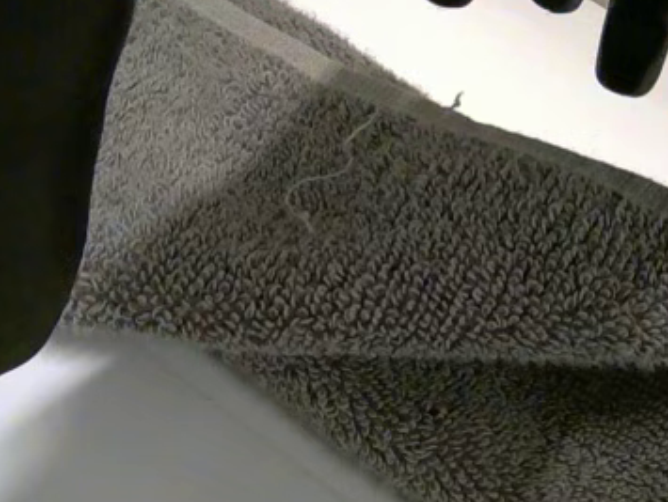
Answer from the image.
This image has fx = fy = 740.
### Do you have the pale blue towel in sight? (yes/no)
no

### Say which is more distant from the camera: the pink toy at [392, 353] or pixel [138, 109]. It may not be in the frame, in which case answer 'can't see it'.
can't see it

### Does this frame include the towel? (yes/no)
yes

### Quick one: depth of pixel [320, 264]?
15.0 cm

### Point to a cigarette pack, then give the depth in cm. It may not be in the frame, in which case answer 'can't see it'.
can't see it

### What's the depth to pixel [514, 14]?
47.3 cm

